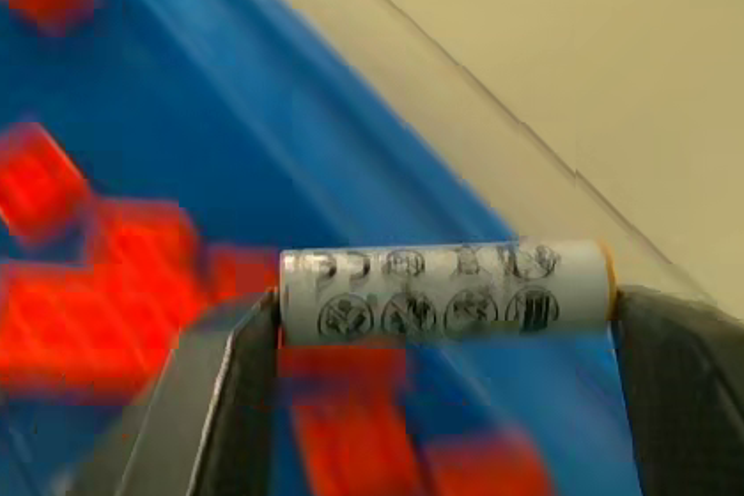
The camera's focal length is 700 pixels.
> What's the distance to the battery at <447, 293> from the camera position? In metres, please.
0.098 metres.
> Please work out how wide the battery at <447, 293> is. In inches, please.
0.5 inches.
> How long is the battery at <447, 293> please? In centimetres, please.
4.7 centimetres.
